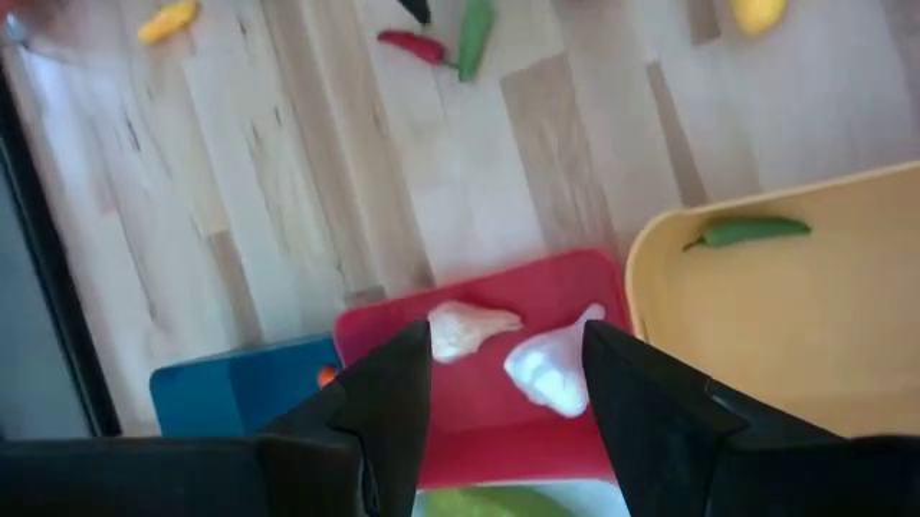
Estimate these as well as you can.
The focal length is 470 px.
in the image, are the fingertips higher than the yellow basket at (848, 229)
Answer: No.
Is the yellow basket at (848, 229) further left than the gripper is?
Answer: No.
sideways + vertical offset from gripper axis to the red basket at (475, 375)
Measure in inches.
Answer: 0.1 inches to the left / 5.6 inches down.
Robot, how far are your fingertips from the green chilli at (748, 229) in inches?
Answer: 8.7 inches.
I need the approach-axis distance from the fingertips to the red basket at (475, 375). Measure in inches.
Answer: 8.0 inches.
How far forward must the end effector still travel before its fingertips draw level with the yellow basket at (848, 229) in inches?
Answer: 6.1 inches.
